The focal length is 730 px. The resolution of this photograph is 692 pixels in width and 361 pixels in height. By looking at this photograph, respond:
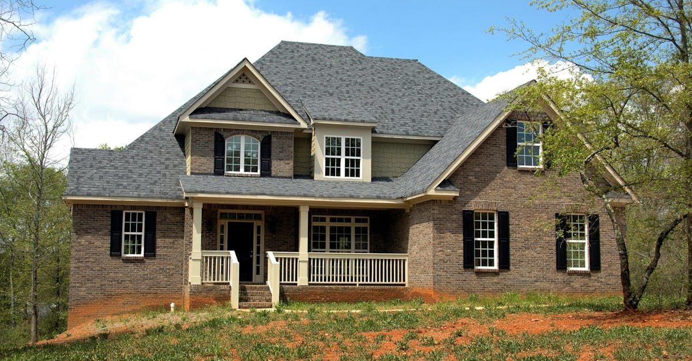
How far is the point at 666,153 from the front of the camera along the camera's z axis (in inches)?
623

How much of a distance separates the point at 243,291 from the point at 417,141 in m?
8.57

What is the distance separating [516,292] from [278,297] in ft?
23.4

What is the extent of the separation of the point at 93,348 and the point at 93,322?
7997 mm

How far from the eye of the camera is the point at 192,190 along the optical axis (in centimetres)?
2105

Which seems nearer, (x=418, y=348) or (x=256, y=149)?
(x=418, y=348)

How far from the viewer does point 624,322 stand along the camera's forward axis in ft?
47.3

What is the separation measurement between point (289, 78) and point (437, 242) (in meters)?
9.29

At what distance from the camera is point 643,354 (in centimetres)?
1080

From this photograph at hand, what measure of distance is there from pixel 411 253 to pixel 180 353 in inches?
461

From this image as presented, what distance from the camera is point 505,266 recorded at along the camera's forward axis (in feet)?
72.4

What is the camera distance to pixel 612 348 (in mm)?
11508

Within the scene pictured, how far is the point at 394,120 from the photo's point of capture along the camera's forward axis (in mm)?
26078

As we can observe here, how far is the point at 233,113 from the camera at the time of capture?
77.3 ft

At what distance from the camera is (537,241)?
22422 mm

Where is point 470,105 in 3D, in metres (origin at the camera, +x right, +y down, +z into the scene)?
(4.83, -2.90, 28.30)

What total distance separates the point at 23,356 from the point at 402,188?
13.2 m

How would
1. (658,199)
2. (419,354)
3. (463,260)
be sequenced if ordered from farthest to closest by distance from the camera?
(463,260), (658,199), (419,354)

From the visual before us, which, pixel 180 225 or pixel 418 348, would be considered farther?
pixel 180 225

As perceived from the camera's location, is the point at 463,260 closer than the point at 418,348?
No

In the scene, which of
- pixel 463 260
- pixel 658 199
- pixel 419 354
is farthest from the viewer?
pixel 463 260

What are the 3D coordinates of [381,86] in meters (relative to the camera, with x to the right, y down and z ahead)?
(1.37, -3.63, 28.25)

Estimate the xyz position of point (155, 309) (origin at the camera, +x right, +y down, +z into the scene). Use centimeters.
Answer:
(-584, 396, 2244)
